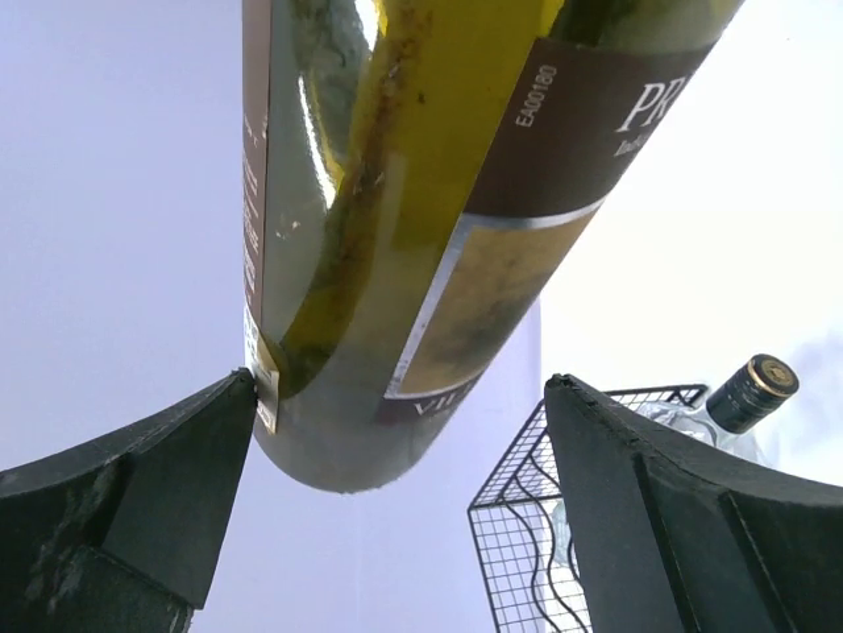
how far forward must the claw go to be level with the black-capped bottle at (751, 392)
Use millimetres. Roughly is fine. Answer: Approx. 78 mm.
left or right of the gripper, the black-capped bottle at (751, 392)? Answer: For the black-capped bottle at (751, 392), it's right.
